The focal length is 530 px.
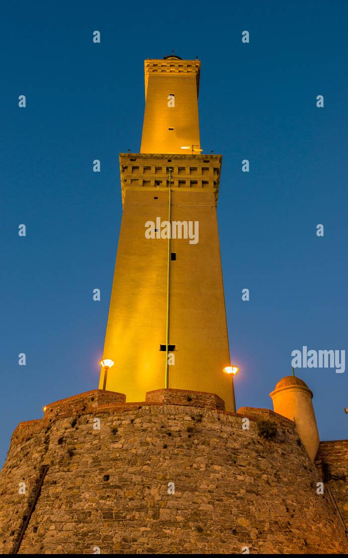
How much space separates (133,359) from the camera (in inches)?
899

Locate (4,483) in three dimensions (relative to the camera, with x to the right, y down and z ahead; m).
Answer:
(-5.59, 6.75, 17.89)

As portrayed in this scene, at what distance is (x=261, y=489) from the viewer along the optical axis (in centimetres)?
1608

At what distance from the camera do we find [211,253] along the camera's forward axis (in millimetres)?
26556

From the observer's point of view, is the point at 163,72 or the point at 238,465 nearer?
the point at 238,465

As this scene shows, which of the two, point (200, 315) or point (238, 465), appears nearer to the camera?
point (238, 465)

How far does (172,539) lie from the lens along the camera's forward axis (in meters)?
14.0

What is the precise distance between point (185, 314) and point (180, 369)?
2805 millimetres

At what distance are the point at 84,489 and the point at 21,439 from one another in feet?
15.5

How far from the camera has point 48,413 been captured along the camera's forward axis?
18.6 m

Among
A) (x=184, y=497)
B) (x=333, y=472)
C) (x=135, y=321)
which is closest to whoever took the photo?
(x=184, y=497)

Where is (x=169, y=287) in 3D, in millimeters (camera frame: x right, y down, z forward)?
(-233, 407, 24875)

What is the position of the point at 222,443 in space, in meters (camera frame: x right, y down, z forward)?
(1.48, 5.05, 16.69)

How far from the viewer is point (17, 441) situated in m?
19.3

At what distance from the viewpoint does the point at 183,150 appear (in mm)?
31052

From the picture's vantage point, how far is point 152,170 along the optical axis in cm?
2868

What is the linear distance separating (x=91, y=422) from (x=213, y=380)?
22.5 feet

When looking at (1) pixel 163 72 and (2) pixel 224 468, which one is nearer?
(2) pixel 224 468

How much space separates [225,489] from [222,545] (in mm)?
1613

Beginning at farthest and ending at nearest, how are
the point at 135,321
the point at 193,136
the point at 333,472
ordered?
the point at 193,136
the point at 135,321
the point at 333,472

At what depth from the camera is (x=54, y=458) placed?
1672cm

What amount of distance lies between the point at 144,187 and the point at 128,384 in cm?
1110
